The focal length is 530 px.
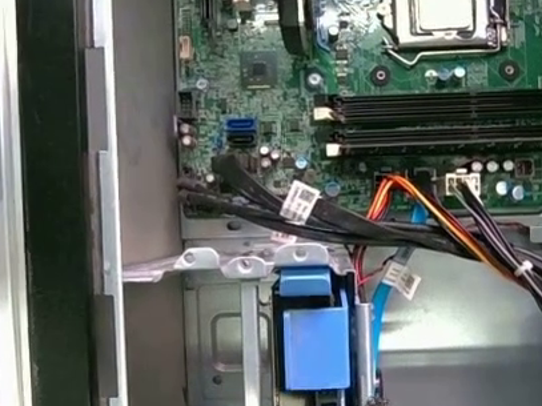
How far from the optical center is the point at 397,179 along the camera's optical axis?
272 millimetres

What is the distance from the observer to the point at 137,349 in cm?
24.5

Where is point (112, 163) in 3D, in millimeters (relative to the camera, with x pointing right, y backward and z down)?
(-48, -167, -12)

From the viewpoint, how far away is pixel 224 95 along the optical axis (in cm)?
31.7

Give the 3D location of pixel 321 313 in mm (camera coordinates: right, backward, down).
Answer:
(17, -169, 36)

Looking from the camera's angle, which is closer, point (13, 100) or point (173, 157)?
point (173, 157)

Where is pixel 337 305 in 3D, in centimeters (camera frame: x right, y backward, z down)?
(2.2, -17.4, 3.4)

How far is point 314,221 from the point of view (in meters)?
0.245

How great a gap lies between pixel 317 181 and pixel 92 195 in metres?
0.167

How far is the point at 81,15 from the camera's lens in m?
0.166

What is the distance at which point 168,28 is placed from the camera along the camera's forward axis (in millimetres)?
316

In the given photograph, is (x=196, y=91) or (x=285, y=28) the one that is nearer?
(x=285, y=28)

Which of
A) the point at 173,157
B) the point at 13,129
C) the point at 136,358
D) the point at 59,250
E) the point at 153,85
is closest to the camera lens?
the point at 59,250

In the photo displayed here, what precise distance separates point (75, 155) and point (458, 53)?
0.232 metres

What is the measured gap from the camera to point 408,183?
268 mm

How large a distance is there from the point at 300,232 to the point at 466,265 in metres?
0.128

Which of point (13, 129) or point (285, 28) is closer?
point (285, 28)

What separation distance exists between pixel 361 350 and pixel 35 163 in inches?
4.71

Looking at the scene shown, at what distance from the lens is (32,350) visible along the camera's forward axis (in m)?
0.161

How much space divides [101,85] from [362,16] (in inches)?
7.61

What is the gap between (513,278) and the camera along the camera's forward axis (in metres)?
0.245

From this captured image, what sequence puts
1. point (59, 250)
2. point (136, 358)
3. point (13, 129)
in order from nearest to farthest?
point (59, 250) → point (136, 358) → point (13, 129)
